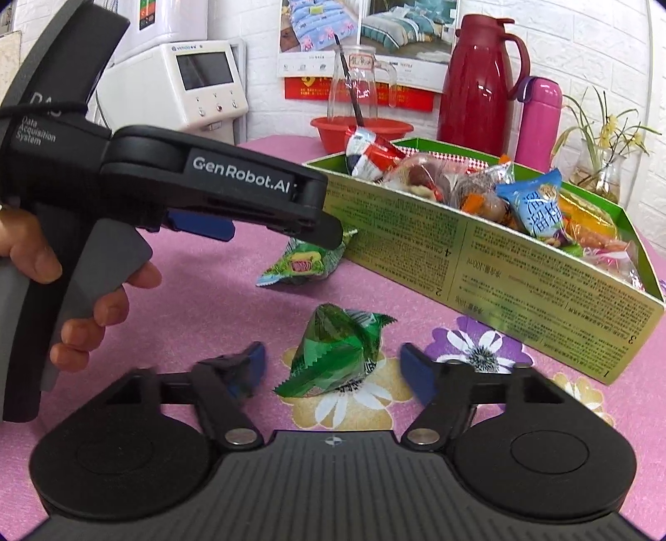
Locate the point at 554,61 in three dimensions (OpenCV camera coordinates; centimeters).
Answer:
(41.9, -39.6, 37.5)

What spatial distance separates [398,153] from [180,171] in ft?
0.681

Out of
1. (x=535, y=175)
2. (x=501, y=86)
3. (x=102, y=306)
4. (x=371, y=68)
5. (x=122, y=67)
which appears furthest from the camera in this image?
(x=122, y=67)

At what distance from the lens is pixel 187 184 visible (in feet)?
0.286

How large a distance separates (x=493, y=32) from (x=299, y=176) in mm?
505

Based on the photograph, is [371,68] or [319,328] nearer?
[319,328]

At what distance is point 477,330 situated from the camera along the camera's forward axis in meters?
0.183

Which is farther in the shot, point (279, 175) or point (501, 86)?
point (501, 86)

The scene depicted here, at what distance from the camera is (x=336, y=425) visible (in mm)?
133

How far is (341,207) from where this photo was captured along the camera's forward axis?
0.225m

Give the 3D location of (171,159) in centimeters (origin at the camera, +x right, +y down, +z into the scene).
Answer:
(-5.3, -3.6, 8.6)

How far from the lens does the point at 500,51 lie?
36.0cm

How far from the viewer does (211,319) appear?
0.190 metres

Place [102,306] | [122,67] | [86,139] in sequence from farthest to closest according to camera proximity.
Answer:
[122,67] > [102,306] > [86,139]

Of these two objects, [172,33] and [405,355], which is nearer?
[405,355]

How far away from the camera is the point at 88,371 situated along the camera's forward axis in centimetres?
14.1

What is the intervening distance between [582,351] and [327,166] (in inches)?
9.36

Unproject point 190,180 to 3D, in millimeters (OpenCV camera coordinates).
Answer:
(-45, -28, 88)

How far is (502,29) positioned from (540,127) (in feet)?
0.616

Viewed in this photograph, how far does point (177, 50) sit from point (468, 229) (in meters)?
0.698

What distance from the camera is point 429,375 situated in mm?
102

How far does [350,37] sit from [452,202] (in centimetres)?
54.3

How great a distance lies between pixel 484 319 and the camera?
0.185 m
